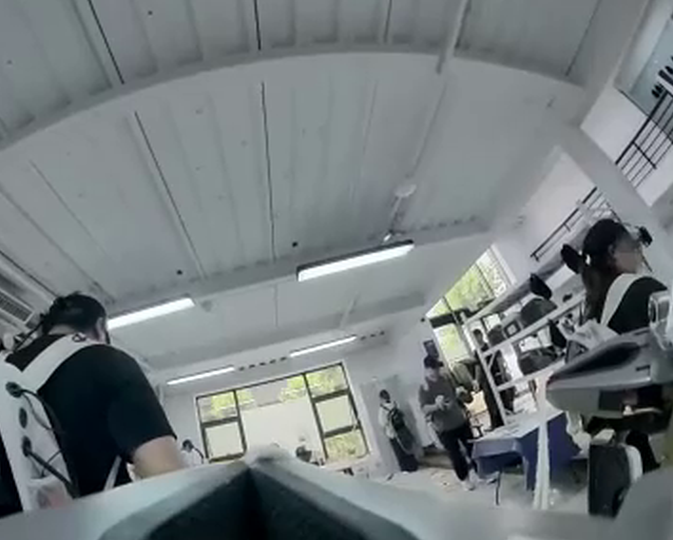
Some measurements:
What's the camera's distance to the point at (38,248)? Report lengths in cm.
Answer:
About 150.7 centimetres.
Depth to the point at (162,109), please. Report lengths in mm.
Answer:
About 1370 millimetres.
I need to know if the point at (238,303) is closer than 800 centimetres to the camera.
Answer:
Yep.
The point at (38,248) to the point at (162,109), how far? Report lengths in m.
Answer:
About 1.542 metres.
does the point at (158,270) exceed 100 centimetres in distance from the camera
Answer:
Yep.
